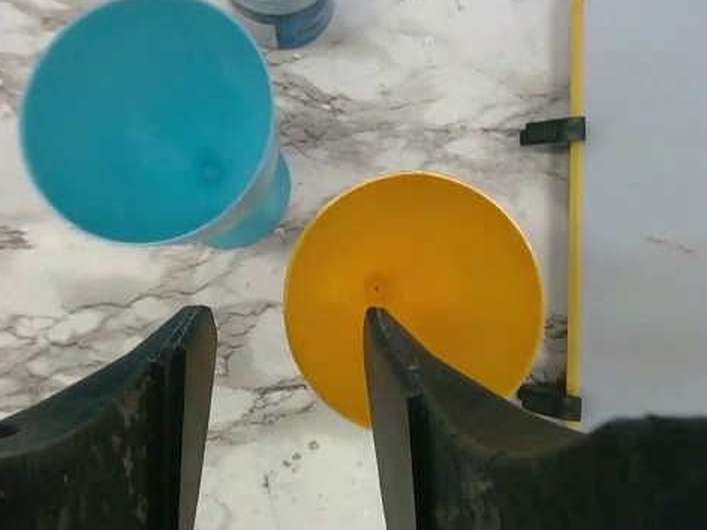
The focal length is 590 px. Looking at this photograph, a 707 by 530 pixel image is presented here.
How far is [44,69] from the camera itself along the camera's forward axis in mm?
177

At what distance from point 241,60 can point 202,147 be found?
82mm

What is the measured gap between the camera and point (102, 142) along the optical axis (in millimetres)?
212

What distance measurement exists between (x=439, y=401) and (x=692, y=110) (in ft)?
0.888

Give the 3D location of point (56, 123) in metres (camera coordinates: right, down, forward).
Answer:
(-0.100, -0.048, 0.188)

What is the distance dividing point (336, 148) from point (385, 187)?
0.169 metres

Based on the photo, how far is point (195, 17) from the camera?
0.621 ft

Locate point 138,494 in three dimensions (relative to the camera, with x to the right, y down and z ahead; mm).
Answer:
(-32, 35, 87)

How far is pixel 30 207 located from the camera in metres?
0.341

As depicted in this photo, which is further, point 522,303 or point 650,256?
point 650,256

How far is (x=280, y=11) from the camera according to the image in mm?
294

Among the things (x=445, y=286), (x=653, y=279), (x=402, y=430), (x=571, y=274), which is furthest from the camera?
(x=571, y=274)

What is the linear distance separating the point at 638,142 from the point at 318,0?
0.181m

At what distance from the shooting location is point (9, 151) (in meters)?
0.340

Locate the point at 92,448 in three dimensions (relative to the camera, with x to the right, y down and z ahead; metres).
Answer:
(-0.031, 0.022, 0.068)

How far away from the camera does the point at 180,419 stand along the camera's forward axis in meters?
0.112

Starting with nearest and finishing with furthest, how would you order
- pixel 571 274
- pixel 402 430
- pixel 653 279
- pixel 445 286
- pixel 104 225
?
pixel 402 430 → pixel 104 225 → pixel 445 286 → pixel 653 279 → pixel 571 274

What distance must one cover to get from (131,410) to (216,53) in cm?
16.0

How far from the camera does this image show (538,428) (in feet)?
0.247

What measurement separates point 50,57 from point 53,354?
0.221 metres

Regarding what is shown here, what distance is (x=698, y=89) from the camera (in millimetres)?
289

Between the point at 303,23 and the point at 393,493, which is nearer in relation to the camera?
the point at 393,493

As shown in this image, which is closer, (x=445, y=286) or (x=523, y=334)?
(x=523, y=334)
